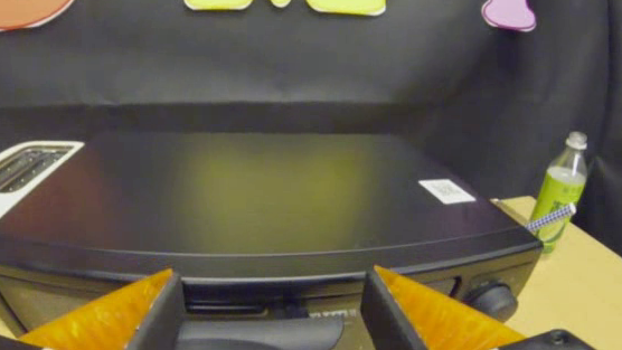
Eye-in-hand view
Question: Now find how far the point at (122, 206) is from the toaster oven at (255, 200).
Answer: Roughly 8 centimetres.

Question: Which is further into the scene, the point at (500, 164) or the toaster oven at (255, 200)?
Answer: The point at (500, 164).

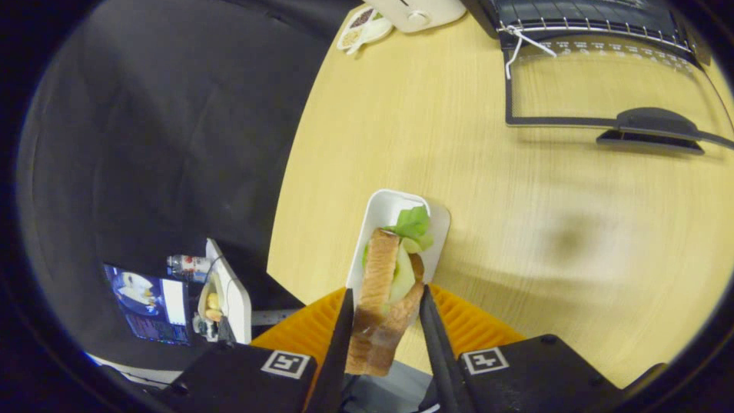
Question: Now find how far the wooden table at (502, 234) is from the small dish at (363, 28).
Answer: Roughly 50 centimetres.

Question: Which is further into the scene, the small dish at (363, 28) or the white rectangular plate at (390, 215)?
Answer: The small dish.

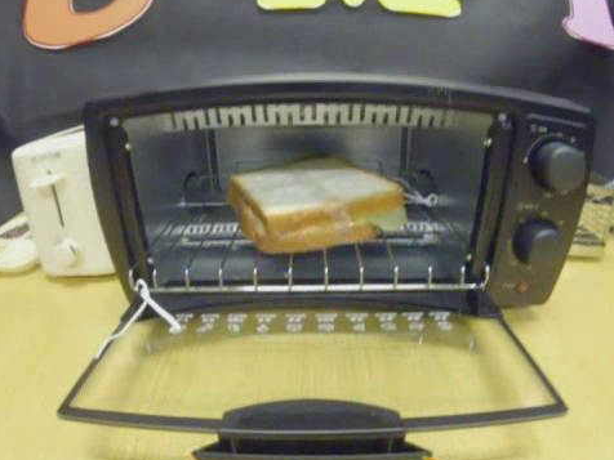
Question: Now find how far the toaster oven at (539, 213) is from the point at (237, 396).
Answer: Roughly 24 centimetres.

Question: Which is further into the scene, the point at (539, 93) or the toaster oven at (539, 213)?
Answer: The point at (539, 93).

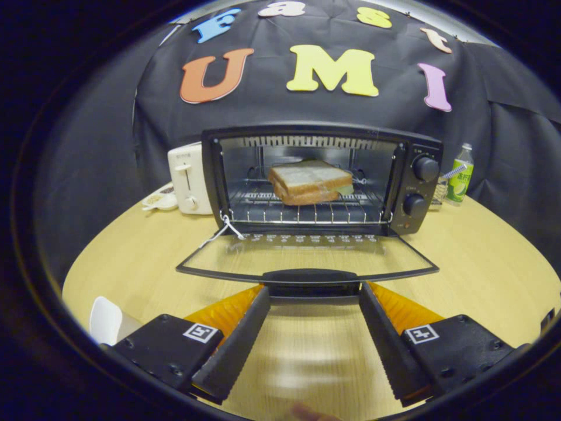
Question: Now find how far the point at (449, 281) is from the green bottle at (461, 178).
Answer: Roughly 36 centimetres.

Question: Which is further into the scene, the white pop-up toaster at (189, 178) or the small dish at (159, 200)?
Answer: The small dish.

